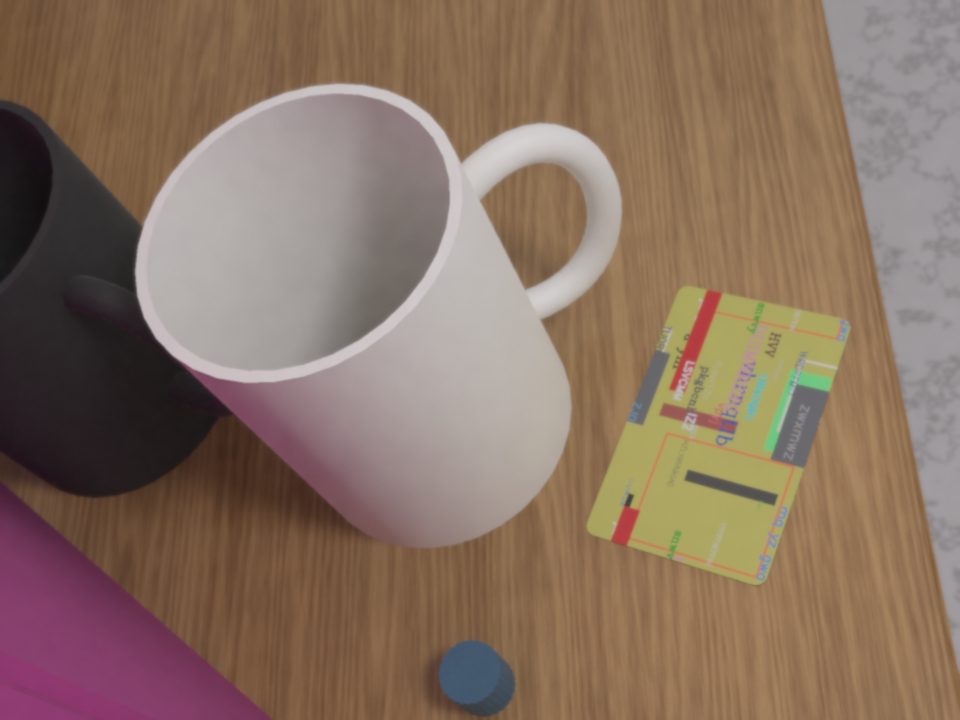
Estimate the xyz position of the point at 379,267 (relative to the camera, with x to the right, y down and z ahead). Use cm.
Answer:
(-3.1, -2.9, 39.7)

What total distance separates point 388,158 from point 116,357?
10.4cm

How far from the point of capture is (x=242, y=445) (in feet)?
1.383

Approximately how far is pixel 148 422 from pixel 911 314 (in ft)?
3.003

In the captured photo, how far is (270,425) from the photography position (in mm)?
316

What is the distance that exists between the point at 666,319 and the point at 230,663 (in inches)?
6.68

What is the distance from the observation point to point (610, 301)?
0.406 m

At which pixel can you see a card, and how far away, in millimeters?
(720, 433), 374 millimeters

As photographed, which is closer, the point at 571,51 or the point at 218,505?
the point at 218,505

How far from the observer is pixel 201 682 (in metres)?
0.336

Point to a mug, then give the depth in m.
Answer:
(68, 358), 0.365 m

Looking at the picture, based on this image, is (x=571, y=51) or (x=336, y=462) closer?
(x=336, y=462)

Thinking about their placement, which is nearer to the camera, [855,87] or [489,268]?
[489,268]

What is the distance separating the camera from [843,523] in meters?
0.352

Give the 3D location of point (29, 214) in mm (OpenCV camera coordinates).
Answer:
(-149, -48, 422)

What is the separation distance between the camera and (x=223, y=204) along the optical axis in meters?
0.345

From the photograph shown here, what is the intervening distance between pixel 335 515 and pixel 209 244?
3.94 inches

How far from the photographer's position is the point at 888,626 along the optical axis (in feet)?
1.102

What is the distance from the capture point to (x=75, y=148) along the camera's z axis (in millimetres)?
511
